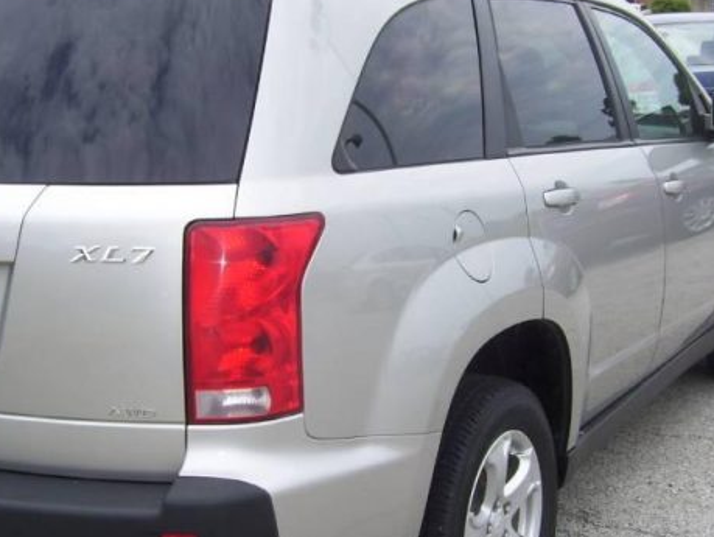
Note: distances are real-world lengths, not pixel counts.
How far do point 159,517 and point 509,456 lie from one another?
1217 mm

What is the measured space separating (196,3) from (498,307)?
1.07 metres

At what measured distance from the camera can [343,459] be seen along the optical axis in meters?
2.55

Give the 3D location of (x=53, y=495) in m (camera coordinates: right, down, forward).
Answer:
(-0.64, 0.48, 2.43)

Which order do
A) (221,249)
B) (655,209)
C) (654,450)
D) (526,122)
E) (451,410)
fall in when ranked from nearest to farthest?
(221,249) → (451,410) → (526,122) → (655,209) → (654,450)

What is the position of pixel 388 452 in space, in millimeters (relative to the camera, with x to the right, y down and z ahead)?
(69, 413, 2643)

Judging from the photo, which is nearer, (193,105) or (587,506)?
(193,105)

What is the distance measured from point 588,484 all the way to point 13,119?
279cm

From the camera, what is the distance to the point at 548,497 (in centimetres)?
340

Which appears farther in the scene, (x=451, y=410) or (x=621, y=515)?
(x=621, y=515)

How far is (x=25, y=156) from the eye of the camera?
101 inches

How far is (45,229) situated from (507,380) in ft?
4.49

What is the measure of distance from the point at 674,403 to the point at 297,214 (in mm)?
3461

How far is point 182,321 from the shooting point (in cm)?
239

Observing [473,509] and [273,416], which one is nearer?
[273,416]

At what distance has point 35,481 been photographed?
2481mm

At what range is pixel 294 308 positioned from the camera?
246cm

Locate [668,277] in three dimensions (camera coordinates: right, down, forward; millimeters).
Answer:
(1111, 35, 4316)

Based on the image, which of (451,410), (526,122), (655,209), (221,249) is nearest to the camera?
(221,249)

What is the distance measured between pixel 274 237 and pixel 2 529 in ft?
2.78

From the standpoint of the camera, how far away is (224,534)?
2373 millimetres

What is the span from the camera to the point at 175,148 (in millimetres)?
2485

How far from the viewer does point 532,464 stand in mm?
3304
